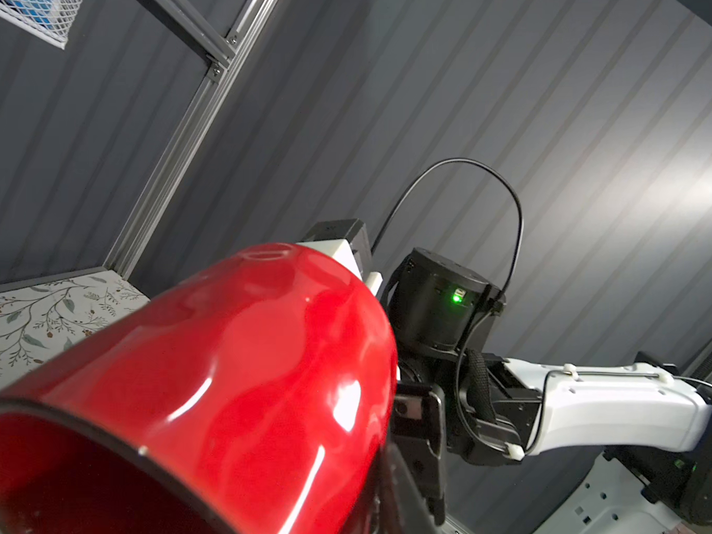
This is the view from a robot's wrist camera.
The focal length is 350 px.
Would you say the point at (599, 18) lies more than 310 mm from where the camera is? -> yes
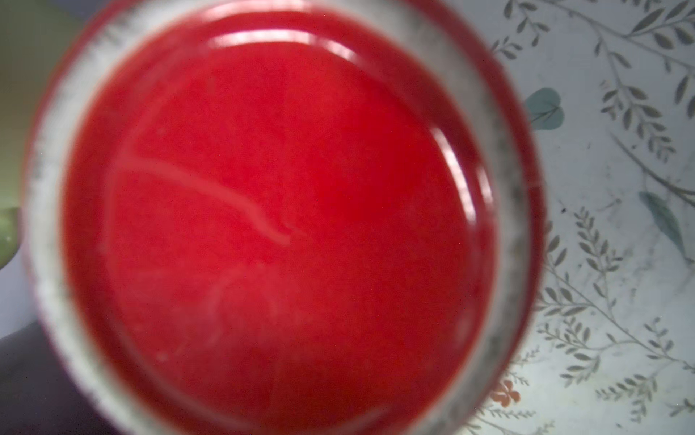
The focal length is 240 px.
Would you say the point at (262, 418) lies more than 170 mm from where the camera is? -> no
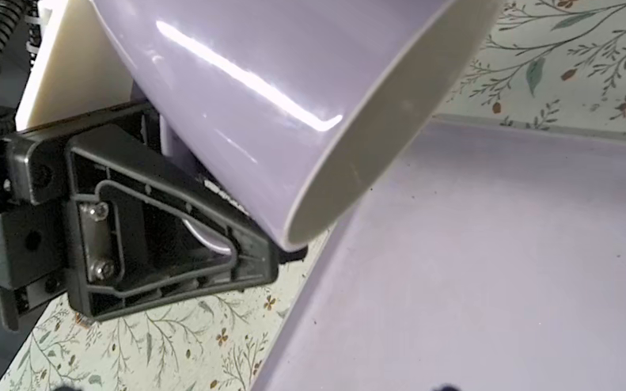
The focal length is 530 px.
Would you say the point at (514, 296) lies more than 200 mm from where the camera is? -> yes
